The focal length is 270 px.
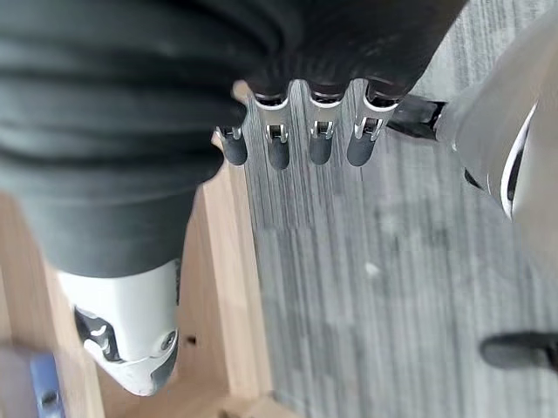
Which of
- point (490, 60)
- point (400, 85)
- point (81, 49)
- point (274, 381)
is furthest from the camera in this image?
point (274, 381)

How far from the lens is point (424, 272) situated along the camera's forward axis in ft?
1.943

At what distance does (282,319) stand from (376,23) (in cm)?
80.2

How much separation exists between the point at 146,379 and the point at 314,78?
0.093 meters

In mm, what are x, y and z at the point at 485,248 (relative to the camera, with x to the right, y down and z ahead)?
(417, 51, 533)

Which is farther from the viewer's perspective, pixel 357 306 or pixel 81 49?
pixel 357 306

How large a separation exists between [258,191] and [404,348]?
542 mm

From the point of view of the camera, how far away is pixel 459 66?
528mm

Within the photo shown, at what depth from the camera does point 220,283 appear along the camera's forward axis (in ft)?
2.744

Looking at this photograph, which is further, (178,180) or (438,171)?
(438,171)

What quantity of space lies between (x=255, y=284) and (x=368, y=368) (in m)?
0.357

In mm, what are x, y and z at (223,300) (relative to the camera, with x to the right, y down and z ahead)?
(-131, 235, 832)

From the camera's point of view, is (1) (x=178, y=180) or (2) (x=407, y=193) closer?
(1) (x=178, y=180)

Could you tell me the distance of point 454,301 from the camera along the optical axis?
56.6 cm

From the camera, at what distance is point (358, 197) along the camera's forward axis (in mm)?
657

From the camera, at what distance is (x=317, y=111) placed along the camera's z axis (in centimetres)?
13.6

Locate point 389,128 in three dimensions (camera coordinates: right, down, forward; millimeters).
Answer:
(266, -204, 606)

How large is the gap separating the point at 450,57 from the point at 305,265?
544 mm

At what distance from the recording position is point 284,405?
0.759 meters

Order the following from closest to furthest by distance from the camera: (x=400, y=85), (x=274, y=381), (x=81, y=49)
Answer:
(x=81, y=49), (x=400, y=85), (x=274, y=381)

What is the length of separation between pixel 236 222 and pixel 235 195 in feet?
0.262

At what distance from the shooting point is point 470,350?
55.7cm

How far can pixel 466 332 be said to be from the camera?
0.558 m
